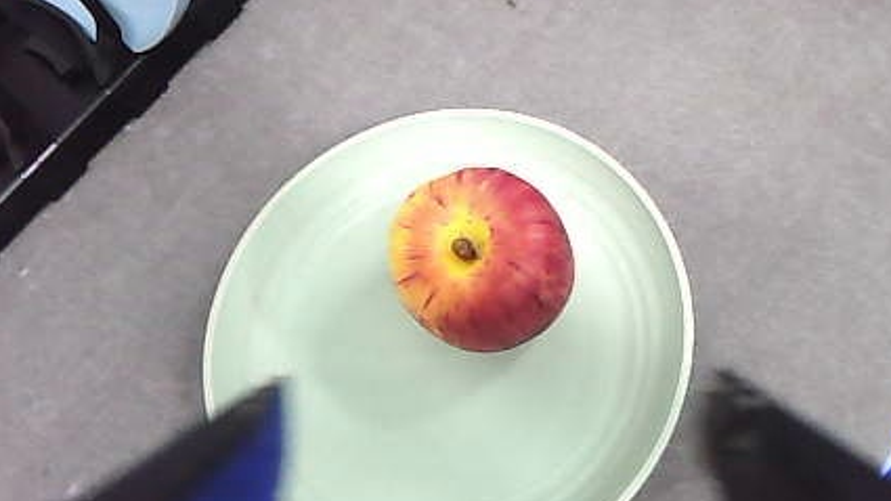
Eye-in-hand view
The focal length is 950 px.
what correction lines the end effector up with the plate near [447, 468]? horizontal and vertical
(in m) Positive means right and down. [-0.020, +0.160]
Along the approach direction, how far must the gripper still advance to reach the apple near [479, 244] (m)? 0.227
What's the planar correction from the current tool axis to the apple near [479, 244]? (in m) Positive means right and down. [-0.007, +0.069]
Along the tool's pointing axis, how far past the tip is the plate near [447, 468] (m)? 0.210
